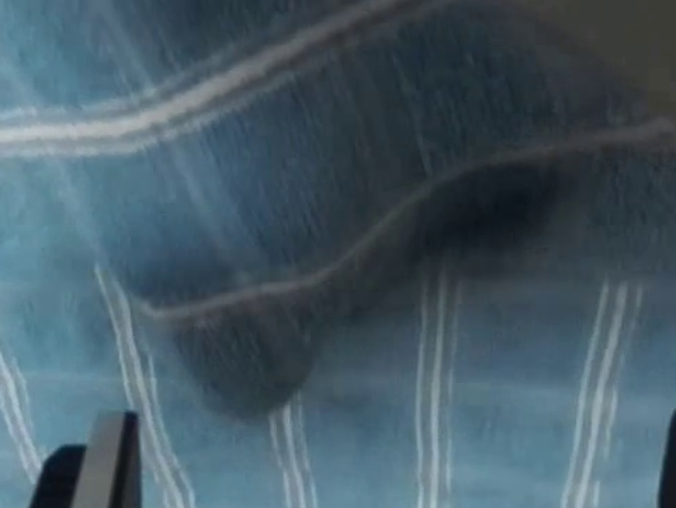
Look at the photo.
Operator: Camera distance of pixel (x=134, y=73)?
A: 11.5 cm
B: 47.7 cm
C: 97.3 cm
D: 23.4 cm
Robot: D
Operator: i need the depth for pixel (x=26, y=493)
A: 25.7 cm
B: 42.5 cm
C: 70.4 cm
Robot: B
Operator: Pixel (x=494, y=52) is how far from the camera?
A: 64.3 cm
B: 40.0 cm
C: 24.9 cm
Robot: C
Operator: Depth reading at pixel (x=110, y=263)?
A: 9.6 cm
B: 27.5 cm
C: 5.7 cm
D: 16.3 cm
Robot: B
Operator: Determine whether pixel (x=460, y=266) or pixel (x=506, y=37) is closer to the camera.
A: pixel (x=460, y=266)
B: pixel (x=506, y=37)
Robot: B
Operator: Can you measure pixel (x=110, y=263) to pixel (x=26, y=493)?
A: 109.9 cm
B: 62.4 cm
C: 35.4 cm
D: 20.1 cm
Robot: D
